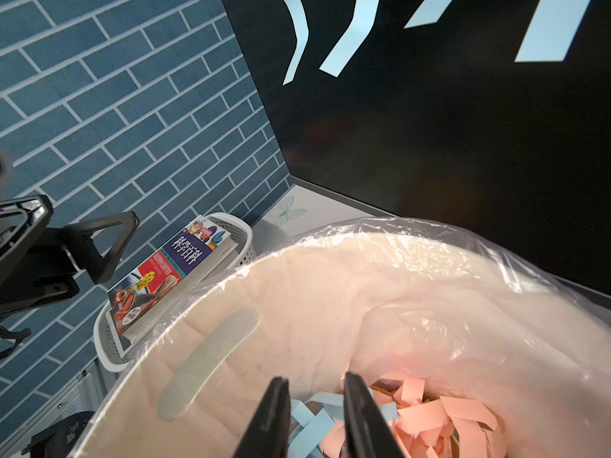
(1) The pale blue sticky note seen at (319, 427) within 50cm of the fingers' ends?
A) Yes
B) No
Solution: A
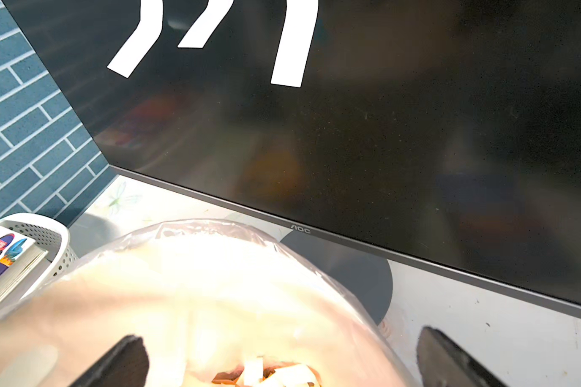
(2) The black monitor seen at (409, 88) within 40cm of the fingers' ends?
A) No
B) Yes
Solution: B
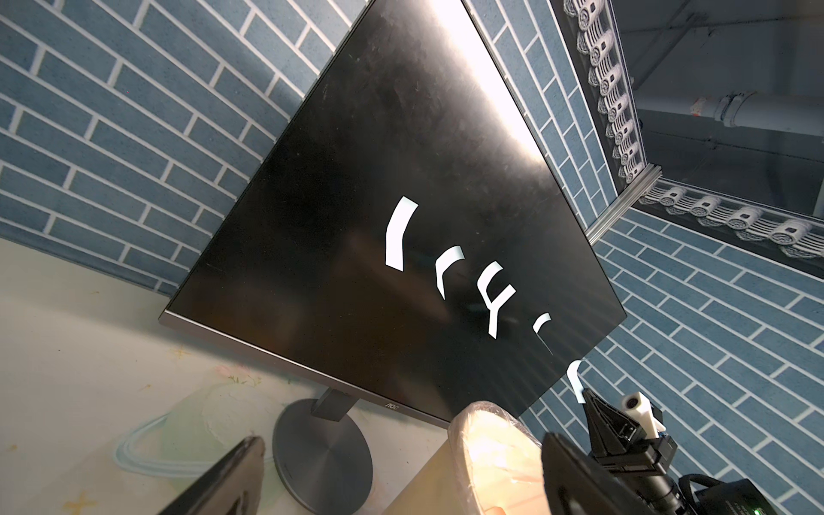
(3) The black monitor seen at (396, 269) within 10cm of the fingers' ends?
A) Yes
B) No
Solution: B
